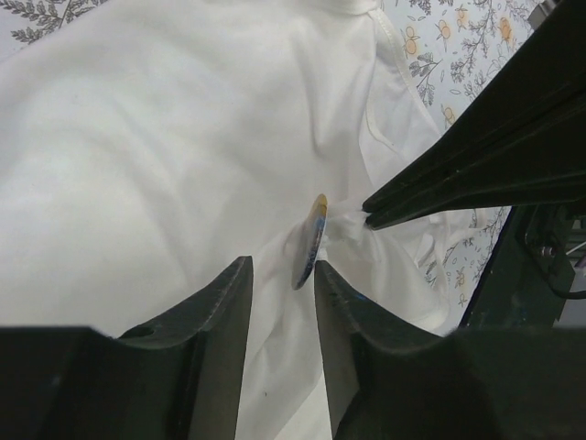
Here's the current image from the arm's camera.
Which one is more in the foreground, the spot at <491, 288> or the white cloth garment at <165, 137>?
The white cloth garment at <165, 137>
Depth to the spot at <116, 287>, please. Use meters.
0.155 m
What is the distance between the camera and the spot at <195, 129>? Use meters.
0.175 m
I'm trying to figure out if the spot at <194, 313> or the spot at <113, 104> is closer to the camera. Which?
The spot at <194, 313>
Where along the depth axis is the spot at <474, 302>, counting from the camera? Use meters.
0.294 m
